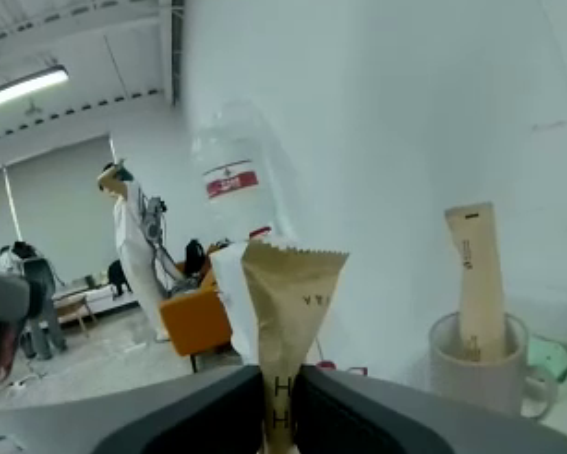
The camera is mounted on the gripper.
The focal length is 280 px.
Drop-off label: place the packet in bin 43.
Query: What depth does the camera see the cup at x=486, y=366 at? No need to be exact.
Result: around 164 mm
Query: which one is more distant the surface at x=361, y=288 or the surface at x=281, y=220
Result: the surface at x=281, y=220
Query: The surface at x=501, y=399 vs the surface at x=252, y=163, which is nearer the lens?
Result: the surface at x=501, y=399
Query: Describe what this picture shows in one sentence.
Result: A wrist or hand-held camera looks past a dark gripper holding a tan paper packet, with a mug containing a similar packet to the right, a water bottle by a pale wall, and an orange seat and a figure in white in the room behind.
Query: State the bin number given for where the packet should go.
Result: Bin 43
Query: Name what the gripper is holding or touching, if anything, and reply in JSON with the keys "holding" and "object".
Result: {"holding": true, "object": "tan paper packet with a zigzag edge"}
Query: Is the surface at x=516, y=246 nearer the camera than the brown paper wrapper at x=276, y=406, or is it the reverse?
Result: the brown paper wrapper at x=276, y=406
